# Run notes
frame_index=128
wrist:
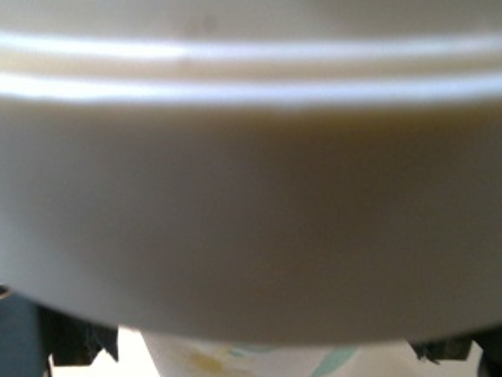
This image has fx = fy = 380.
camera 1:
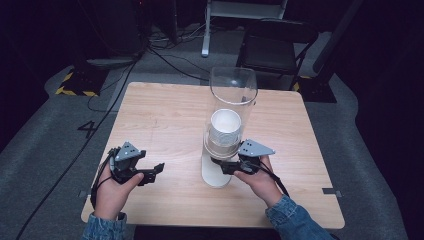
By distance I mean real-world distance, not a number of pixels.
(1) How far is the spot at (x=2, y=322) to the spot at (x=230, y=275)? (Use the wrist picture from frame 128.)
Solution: 1.6 inches
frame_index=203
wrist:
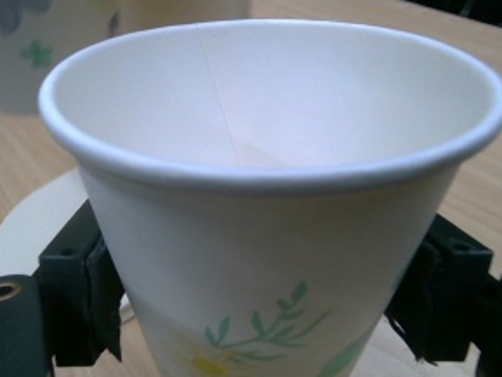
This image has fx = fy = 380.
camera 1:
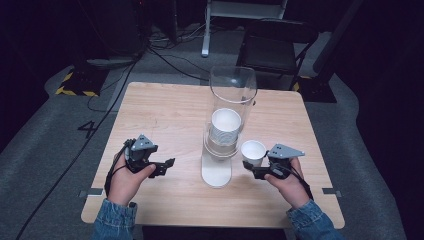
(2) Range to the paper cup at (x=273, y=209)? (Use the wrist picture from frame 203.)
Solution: 1.7 inches
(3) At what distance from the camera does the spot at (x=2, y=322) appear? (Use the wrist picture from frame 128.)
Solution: 2.4 inches
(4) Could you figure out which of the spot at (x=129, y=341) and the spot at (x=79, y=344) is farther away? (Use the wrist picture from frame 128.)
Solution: The spot at (x=129, y=341)
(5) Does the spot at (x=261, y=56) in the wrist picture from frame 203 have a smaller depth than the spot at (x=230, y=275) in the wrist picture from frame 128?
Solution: No
